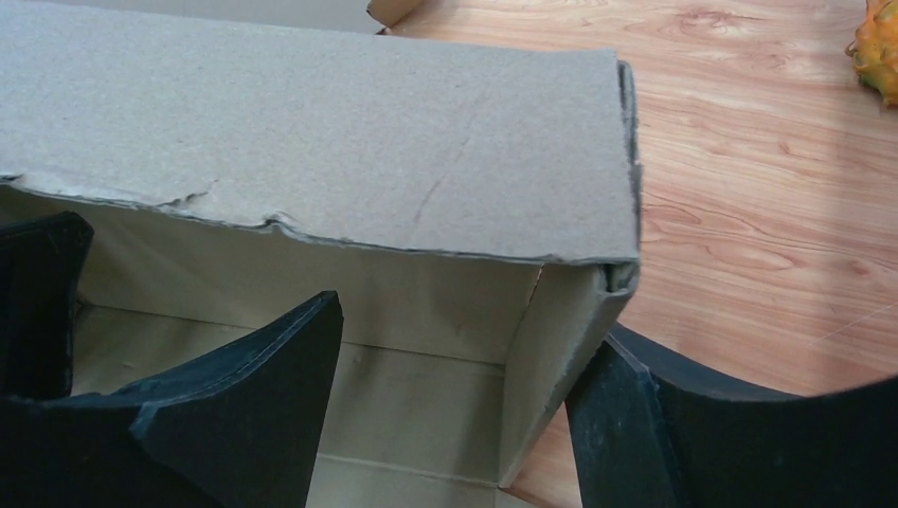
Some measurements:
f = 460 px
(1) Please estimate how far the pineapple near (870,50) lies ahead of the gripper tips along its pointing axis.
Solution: about 18.0 cm
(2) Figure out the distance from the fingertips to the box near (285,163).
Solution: about 7.8 cm
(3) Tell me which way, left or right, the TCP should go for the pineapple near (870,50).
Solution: right
